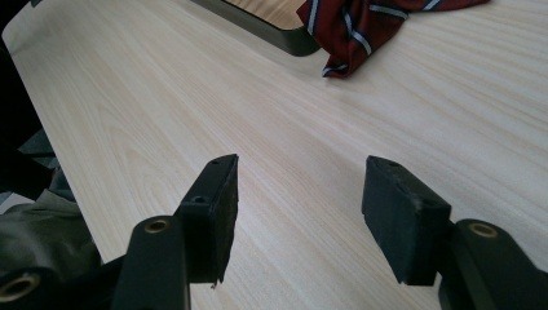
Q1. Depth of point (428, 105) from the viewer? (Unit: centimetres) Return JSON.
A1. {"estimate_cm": 18}

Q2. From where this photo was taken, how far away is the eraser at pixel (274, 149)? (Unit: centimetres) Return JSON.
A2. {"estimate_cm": null}

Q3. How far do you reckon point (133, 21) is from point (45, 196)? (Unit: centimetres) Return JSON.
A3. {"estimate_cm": 25}

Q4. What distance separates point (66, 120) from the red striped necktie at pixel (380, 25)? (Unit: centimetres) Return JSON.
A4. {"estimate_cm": 34}

